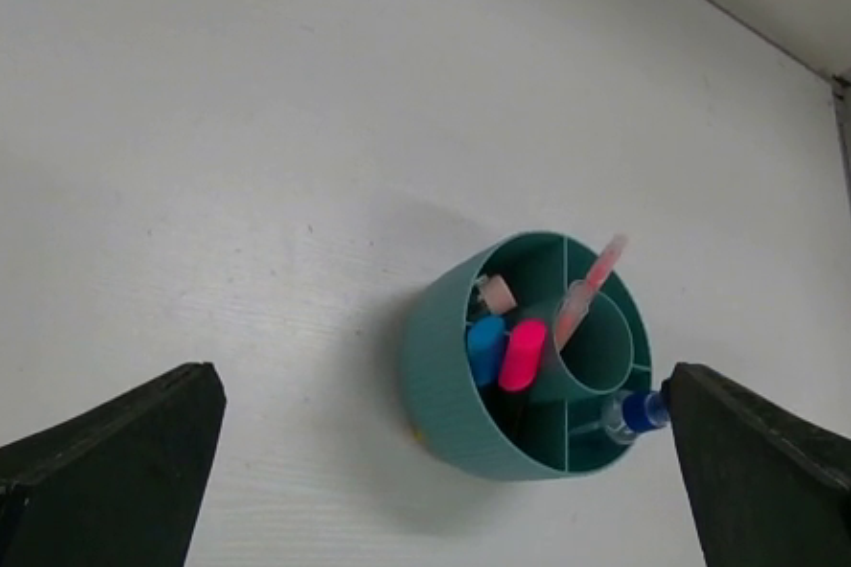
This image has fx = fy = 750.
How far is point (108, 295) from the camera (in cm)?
39.6
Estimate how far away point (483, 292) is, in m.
0.43
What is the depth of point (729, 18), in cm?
86.3
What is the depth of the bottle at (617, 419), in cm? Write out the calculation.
Physical span ~ 3.0 cm
Edge pixels: (607, 399), (629, 443)
Apparent span = sqrt((629 - 607)**2 + (443 - 399)**2) = 49 px
Distance = focal length * physical span / apparent span = 750 * 3.0 / 49 = 45.9 cm
